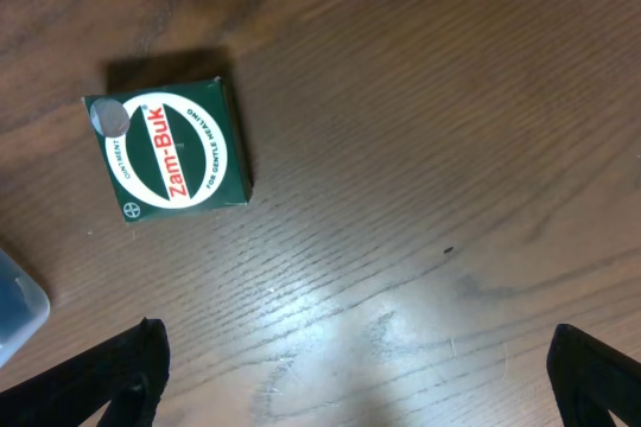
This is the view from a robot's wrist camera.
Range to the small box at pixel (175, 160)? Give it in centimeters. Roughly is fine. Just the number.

18

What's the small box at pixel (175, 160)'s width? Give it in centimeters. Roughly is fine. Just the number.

6

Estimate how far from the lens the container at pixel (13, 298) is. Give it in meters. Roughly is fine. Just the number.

0.21

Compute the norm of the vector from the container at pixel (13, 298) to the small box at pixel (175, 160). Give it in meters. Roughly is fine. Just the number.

0.12

